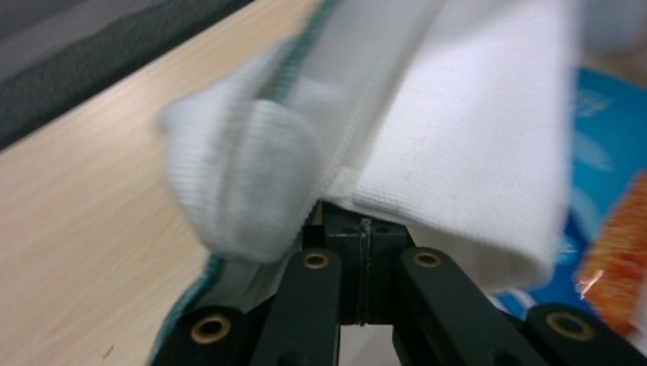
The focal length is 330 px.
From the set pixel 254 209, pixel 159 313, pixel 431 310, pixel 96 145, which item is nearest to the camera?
pixel 431 310

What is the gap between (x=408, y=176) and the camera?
0.094 m

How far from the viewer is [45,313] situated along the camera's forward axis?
24.3 centimetres

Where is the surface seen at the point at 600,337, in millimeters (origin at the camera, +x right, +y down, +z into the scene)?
(44, 25, 53)

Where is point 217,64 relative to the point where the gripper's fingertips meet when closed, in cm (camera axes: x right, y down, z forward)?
(-12.5, -13.6, 24.4)

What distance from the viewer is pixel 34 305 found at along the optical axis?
246 millimetres

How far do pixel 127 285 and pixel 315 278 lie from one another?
0.243 meters

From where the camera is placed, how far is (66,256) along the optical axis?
0.862 feet

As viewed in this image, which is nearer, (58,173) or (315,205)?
(315,205)

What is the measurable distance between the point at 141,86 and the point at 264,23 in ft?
0.505

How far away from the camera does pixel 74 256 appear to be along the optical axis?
0.263m

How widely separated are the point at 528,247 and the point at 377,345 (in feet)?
0.544

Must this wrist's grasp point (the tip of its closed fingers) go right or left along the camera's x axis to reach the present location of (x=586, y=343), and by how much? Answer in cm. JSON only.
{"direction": "right", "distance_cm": 3.2}

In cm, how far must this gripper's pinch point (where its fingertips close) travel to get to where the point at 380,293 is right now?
3.9

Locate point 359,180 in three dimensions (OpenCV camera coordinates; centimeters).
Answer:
(1.0, -0.1, 9.5)

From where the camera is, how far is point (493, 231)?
0.090 m

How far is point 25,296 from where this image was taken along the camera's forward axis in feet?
0.819

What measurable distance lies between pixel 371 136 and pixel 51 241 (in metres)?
0.298

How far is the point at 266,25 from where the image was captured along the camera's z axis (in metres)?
0.383

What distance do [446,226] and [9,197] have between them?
36.5 centimetres

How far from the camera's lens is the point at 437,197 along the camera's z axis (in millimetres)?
92

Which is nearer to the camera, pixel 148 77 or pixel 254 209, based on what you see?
pixel 254 209

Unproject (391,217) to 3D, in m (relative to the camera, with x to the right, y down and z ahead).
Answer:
(0.019, 0.009, 0.092)

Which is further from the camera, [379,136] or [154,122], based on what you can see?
[154,122]

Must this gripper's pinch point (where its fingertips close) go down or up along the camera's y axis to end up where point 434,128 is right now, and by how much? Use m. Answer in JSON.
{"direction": "up", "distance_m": 0.024}

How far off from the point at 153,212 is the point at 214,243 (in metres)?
0.228

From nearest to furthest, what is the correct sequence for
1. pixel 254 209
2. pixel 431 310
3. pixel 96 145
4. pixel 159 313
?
pixel 431 310 → pixel 254 209 → pixel 159 313 → pixel 96 145
